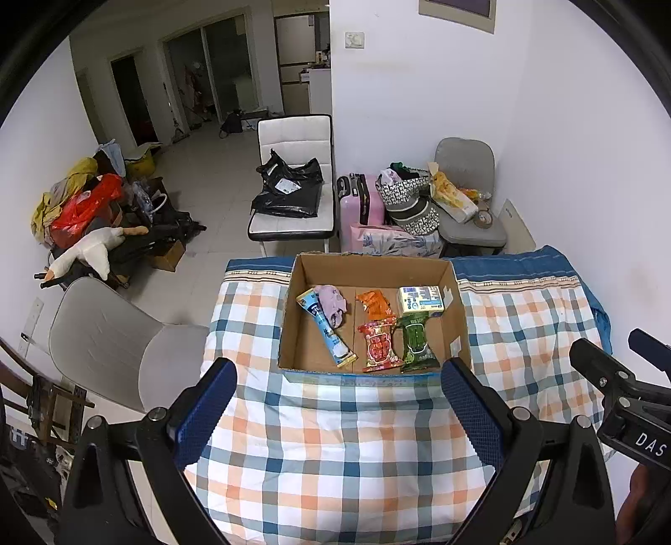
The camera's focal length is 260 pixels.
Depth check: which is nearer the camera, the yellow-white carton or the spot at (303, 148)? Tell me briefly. The yellow-white carton is nearer the lens.
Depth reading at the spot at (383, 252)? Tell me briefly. 134.3 cm, roughly.
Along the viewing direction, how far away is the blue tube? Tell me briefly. Depth: 51.3 cm.
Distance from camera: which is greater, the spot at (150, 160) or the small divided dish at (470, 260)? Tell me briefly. I can't answer that: there isn't a small divided dish in the photo.
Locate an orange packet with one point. (375, 304)
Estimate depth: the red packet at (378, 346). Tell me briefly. The camera is 50.3 cm from the red packet at (378, 346).
